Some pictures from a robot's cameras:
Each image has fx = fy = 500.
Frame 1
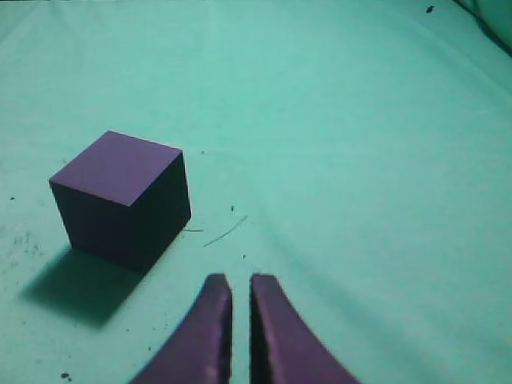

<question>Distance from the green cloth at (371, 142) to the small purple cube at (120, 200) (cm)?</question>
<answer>21.2 cm</answer>
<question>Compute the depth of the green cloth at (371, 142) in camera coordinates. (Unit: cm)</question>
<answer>39.3 cm</answer>
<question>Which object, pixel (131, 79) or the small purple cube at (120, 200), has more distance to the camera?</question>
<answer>Pixel (131, 79)</answer>
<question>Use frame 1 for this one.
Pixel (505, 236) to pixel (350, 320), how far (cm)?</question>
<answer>11.9 cm</answer>
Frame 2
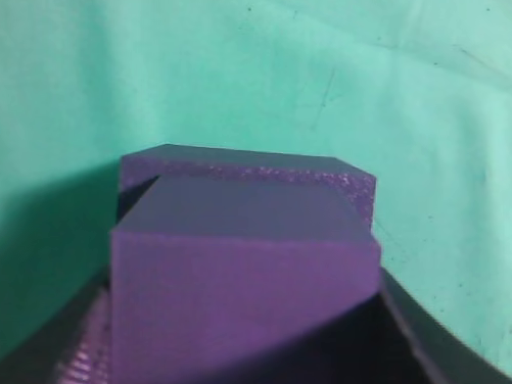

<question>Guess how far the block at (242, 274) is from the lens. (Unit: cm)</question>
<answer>9.7 cm</answer>
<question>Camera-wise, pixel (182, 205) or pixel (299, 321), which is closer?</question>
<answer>Pixel (299, 321)</answer>
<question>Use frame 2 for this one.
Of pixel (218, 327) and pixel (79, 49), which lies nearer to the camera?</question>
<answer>Pixel (218, 327)</answer>
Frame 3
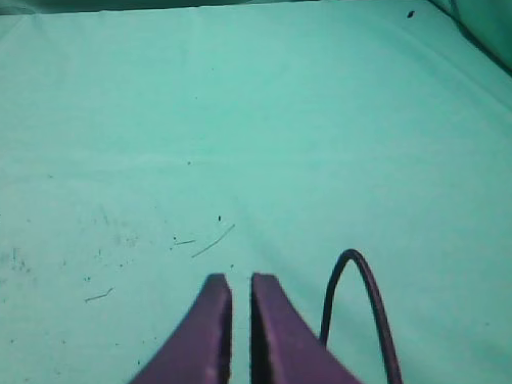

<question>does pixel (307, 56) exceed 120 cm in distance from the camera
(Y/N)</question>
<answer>N</answer>
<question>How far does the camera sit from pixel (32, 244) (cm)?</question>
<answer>32.3 cm</answer>
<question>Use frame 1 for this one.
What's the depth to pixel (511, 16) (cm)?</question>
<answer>50.1 cm</answer>
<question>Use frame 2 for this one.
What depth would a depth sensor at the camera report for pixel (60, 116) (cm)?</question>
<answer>23.4 cm</answer>
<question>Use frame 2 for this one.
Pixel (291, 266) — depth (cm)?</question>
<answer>9.8 cm</answer>
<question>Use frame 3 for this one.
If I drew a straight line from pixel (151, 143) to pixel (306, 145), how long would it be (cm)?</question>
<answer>12.6 cm</answer>
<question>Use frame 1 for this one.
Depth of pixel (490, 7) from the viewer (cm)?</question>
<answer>53.6 cm</answer>
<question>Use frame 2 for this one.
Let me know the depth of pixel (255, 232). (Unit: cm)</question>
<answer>10.2 cm</answer>
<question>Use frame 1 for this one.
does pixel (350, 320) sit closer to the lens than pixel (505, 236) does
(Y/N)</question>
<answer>Y</answer>
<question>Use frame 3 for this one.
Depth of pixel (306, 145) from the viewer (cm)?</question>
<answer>40.1 cm</answer>
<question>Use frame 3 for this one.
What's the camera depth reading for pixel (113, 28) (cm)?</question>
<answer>59.8 cm</answer>
